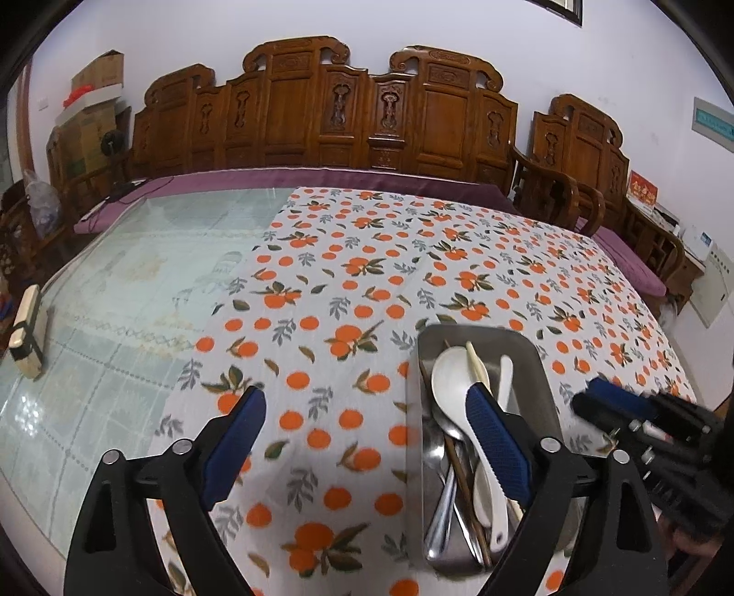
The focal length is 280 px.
camera depth of the spot at column 450, row 466: 0.20 m
Euclidean the spot at column 268, row 442–the spot at column 314, row 343: 0.12 m
the spot at column 383, row 342 depth estimate: 0.30 m
far object the spot at column 314, row 343 vs the spot at column 401, row 191: the spot at column 401, row 191
lens-to-spot at column 166, row 343 distance: 0.27 m
depth order the spot at column 268, row 442 vs the spot at column 198, row 276 - farther: the spot at column 198, row 276
